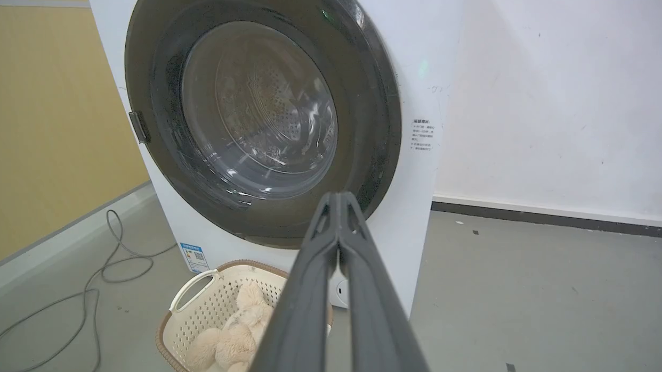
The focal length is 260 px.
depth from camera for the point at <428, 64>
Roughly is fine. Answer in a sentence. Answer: Relative to the camera, the point at <428, 64> sits at a depth of 0.33 metres.
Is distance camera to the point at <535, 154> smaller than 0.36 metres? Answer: No.
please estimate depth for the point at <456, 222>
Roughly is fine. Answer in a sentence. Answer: From the lens, the point at <456, 222> is about 0.94 metres away.
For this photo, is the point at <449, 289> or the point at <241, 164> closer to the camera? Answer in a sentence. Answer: Comparing the point at <449, 289> and the point at <241, 164>, the smaller distance from the camera belongs to the point at <241, 164>.
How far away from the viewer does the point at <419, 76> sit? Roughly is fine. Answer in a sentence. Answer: The estimated depth of the point at <419, 76> from the camera is 0.34 metres.
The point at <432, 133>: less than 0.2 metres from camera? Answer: No.
